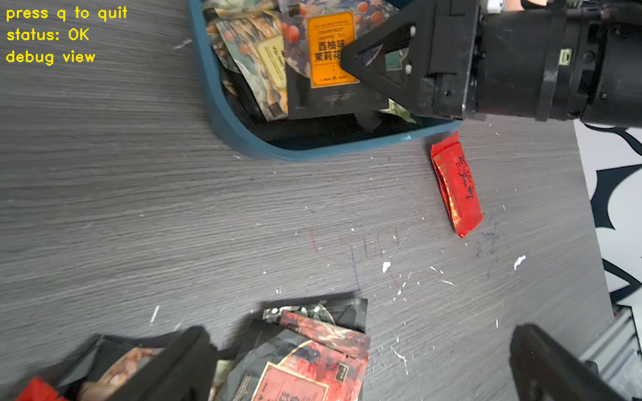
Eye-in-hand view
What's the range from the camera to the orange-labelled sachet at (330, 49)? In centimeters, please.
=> About 22.4 cm
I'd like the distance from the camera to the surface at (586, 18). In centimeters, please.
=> About 13.7 cm
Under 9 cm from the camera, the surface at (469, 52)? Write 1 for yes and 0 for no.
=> 0
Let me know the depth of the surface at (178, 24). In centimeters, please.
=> About 23.2 cm
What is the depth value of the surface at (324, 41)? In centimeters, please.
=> About 22.5 cm
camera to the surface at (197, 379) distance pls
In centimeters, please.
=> About 9.9 cm
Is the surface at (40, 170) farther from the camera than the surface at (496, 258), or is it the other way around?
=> The surface at (496, 258)
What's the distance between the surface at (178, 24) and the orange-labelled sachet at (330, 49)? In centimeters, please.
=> About 11.2 cm
